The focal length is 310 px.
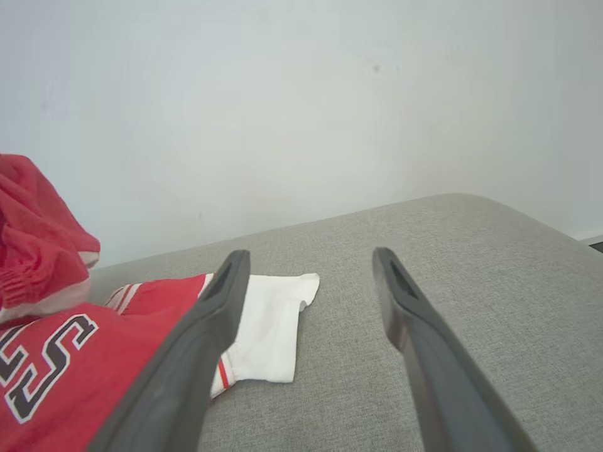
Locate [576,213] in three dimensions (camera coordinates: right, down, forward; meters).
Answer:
(0.635, -0.032, 0.661)

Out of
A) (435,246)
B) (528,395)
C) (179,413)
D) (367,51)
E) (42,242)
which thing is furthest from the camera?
(367,51)

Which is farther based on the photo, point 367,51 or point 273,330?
point 367,51

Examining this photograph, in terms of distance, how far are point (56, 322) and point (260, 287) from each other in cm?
16.2

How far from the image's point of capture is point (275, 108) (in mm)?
562

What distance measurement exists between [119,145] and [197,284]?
0.378 metres

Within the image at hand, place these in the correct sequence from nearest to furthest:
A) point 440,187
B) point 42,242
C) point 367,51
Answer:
point 42,242 → point 367,51 → point 440,187

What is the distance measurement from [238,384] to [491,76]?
25.60 inches

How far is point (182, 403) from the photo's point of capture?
61 mm

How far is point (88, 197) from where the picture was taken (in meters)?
0.593

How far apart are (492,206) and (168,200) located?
553 millimetres

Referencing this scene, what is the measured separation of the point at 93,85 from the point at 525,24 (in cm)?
74.3

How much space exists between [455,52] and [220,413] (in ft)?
2.101

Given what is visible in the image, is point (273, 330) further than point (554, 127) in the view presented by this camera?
No

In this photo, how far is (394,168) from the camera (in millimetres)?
608

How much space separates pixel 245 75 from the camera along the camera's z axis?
21.35 inches

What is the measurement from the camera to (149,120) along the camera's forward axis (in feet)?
1.826

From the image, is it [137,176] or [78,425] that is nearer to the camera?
[78,425]

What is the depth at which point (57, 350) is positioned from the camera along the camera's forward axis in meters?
0.207

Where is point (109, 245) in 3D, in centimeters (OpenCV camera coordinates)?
(-37.7, 3.8, 62.7)

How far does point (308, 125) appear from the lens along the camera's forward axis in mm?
574

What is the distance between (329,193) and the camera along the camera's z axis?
61.9 centimetres

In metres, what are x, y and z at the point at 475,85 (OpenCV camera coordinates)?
(0.320, -0.260, 0.561)
